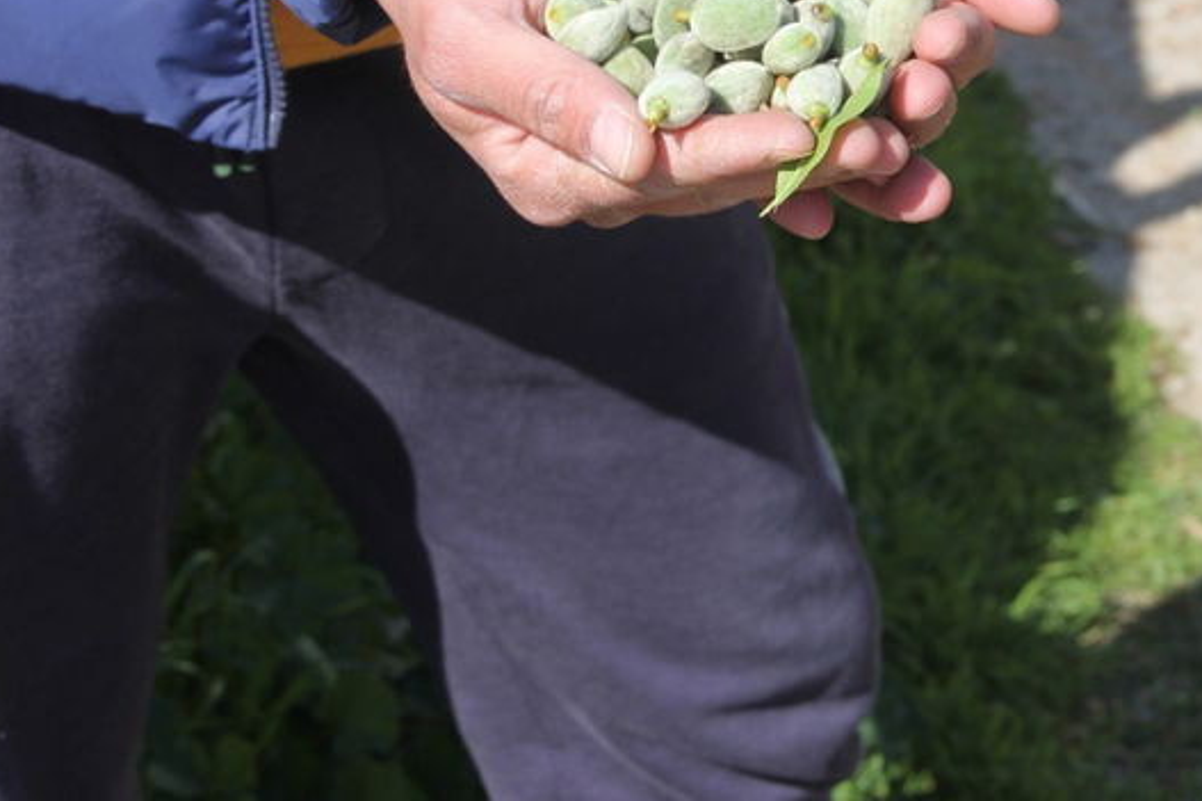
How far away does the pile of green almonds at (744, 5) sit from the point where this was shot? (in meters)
Approximately 0.792 m
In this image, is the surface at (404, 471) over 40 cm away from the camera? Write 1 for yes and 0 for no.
1
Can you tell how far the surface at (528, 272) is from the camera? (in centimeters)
Approximately 87.8 cm
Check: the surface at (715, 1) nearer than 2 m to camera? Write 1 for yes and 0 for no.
1
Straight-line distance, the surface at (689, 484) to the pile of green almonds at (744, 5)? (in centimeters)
Approximately 20.4 cm
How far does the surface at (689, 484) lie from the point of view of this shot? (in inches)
Approximately 36.0 in
